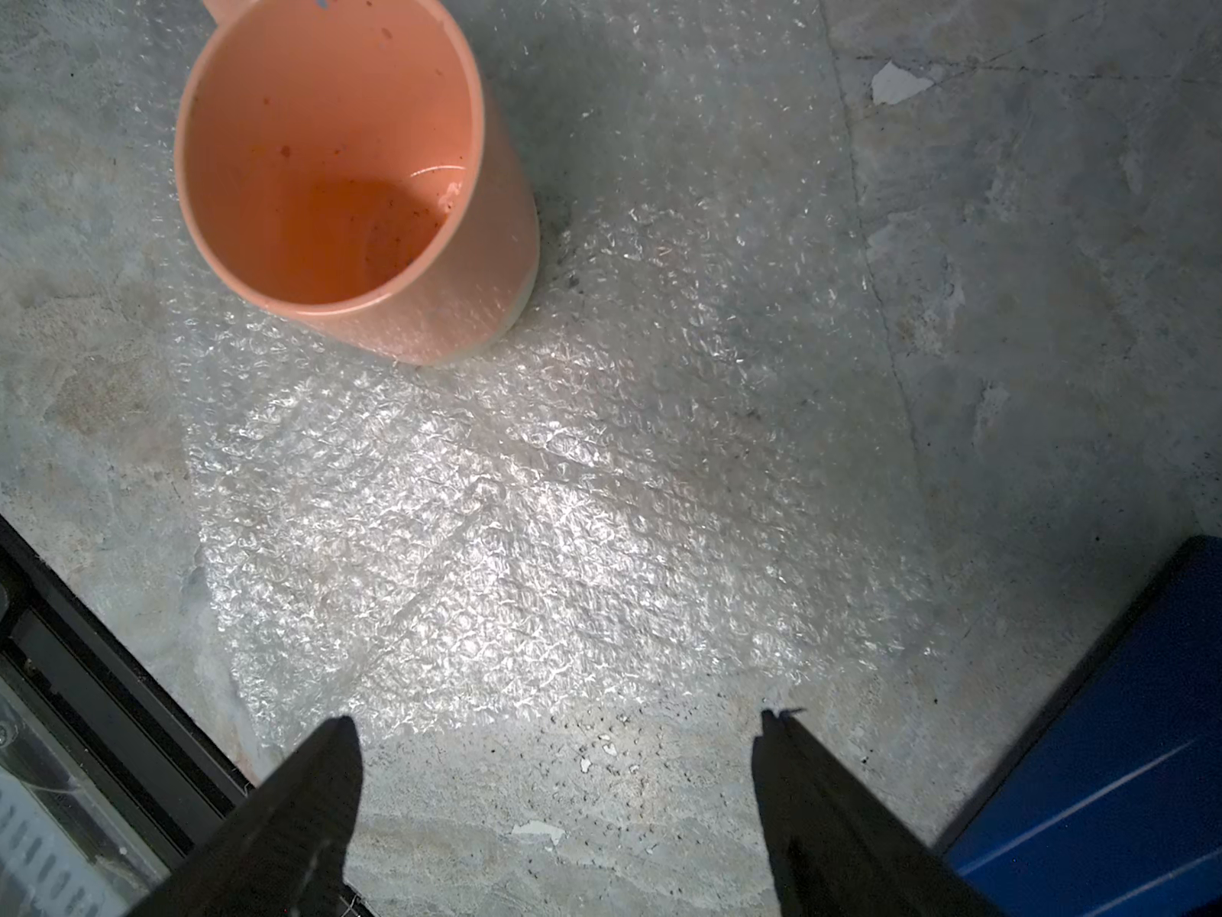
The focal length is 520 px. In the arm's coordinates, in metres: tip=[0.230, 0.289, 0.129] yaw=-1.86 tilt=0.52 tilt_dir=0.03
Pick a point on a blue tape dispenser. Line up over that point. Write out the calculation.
Blue tape dispenser: at (1134, 755)
Where the gripper would land: (598, 590)
Gap right in the picture ≈ 0.164 m
Gap up in the picture ≈ -0.031 m
Picture right, in the arm's axes = (cos(yaw), sin(yaw)) = (cos(-1.86), sin(-1.86)) = (-0.285, -0.958)
Picture up, in the arm's axes = (-sin(yaw), cos(yaw)) = (0.958, -0.285)
Move = gap right × picture right + gap up × picture up = 0.164 × (-0.285, -0.958) + (-0.031) × (0.958, -0.285) = (-0.076, -0.148) m
Target = tip + move = (0.230, 0.289) + (-0.076, -0.148) = (0.154, 0.141) m
Distance to move = √((-0.076)² + (-0.148)²) = 0.166 m
Lined up to begin with (within 0.02 m)? 0.166 ≥ 0.02, so no
